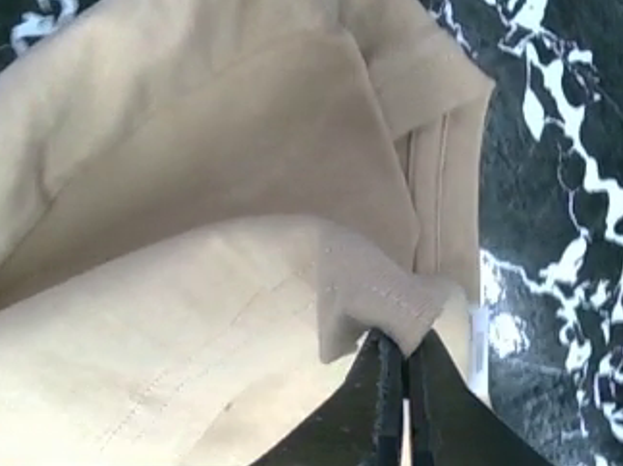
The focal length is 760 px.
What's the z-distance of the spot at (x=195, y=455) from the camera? approx. 9.3 in
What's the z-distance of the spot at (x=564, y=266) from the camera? approx. 9.9 in
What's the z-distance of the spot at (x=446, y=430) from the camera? approx. 3.6 in
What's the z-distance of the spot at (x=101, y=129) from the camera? approx. 8.6 in
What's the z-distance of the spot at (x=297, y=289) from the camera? approx. 8.0 in
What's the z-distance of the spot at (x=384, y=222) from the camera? approx. 9.0 in
